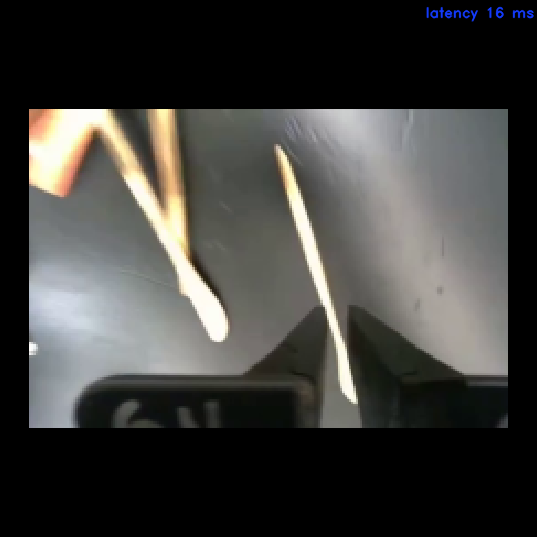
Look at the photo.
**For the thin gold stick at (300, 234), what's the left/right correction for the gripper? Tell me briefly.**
1.5 centimetres left, more or less.

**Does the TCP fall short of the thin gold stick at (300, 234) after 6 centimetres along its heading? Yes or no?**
yes

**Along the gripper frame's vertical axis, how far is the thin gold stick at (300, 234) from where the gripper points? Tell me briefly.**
Looks like 1.1 centimetres up.

